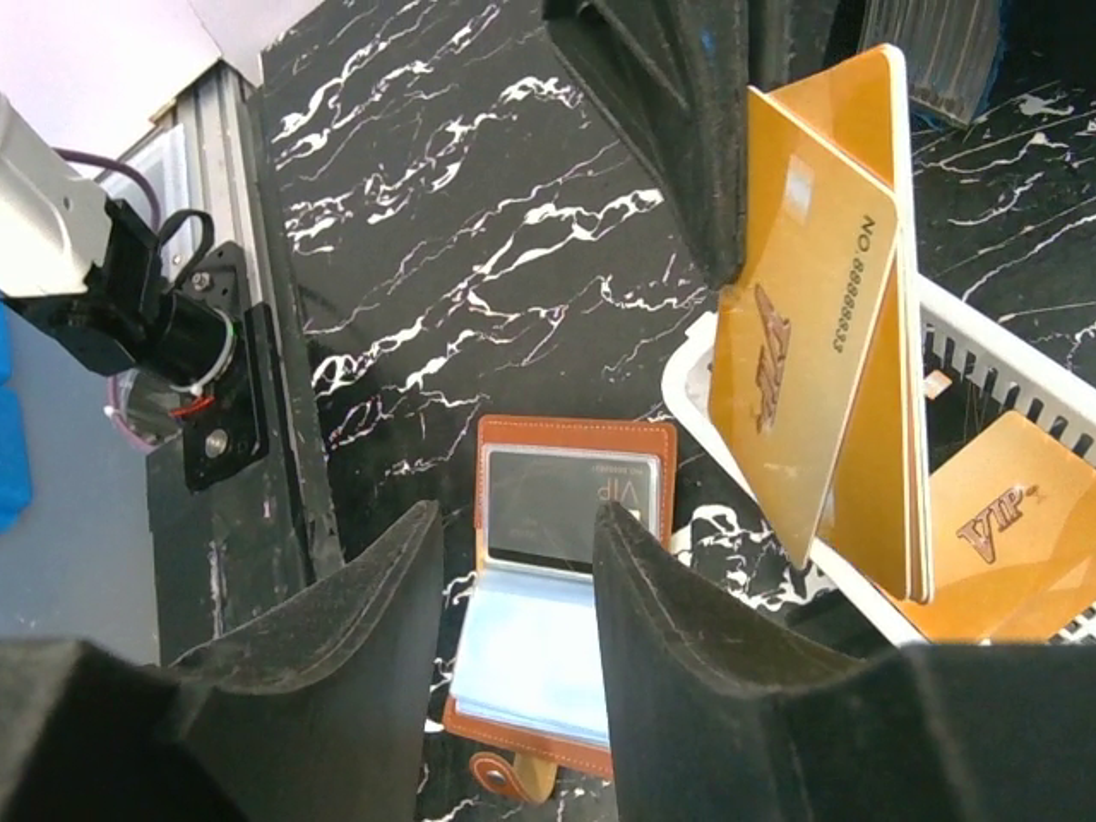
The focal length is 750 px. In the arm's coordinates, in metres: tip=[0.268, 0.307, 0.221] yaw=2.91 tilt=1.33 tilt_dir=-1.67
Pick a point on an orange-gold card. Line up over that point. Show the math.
Orange-gold card: at (1045, 531)
Where the gripper would land: (734, 638)
Offset right in the picture ≈ 0.119 m
Offset up in the picture ≈ 0.027 m
Picture right, in the arm's axes = (cos(yaw), sin(yaw)) = (cos(2.91), sin(2.91)) = (-0.973, 0.230)
Picture up, in the arm's axes = (-sin(yaw), cos(yaw)) = (-0.230, -0.973)
Move = offset right × picture right + offset up × picture up = 0.119 × (-0.973, 0.230) + 0.027 × (-0.230, -0.973) = (-0.122, 0.001) m
Target = tip + move = (0.268, 0.307) + (-0.122, 0.001) = (0.146, 0.308) m
Length of the move = √((-0.122)² + 0.001²) = 0.122 m
Lined up already (within 0.02 m)? 0.122 ≥ 0.02, so no
